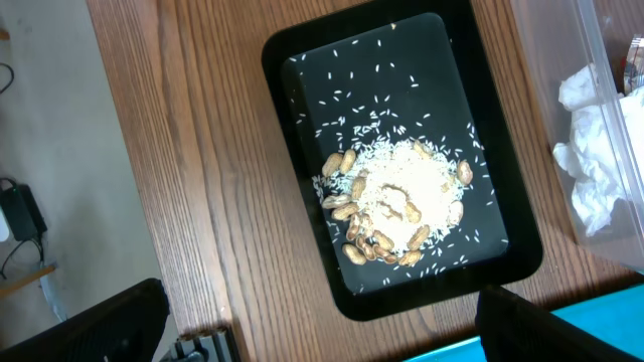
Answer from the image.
Measured against the claw, the napkin at <594, 171> lies right.
